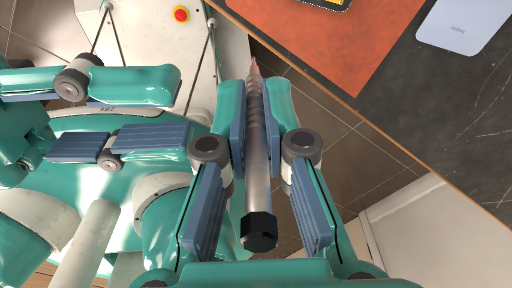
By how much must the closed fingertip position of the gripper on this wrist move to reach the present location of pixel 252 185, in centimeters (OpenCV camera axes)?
(-0.1, 2.8, -3.7)

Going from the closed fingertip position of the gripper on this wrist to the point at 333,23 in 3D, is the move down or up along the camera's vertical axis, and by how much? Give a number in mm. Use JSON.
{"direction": "up", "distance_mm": 105}

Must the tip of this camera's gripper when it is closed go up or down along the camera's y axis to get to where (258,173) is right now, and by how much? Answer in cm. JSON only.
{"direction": "down", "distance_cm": 2.4}

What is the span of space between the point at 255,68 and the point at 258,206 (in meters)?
0.096

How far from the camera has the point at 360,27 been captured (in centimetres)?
28.2

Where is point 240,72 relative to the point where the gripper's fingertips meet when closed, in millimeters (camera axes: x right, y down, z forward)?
(-53, -233, 848)

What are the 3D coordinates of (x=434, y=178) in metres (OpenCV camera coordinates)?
(0.958, 0.185, 1.532)

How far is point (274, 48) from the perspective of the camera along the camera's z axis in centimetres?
29.9

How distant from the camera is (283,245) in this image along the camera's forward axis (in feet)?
6.892

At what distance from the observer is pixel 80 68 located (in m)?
0.139

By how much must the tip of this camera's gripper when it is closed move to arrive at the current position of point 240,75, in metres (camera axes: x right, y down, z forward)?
(-0.054, -0.225, 0.856)

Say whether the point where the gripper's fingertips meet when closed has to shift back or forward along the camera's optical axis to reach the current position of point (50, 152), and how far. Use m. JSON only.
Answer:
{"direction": "forward", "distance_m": 0.035}

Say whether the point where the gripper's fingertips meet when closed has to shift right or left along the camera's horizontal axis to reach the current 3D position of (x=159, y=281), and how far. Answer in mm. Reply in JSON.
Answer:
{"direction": "left", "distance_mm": 22}

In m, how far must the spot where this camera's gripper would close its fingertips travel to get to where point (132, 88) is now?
0.061

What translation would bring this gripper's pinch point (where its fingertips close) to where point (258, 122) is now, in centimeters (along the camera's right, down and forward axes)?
(0.1, 0.4, -1.2)

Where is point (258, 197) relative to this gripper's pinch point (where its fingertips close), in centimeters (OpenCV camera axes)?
(0.1, 3.1, -4.1)

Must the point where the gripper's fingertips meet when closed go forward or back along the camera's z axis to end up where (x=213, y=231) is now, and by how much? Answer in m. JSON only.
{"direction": "back", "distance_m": 0.042}

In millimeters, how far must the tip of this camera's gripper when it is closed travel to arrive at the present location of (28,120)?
140
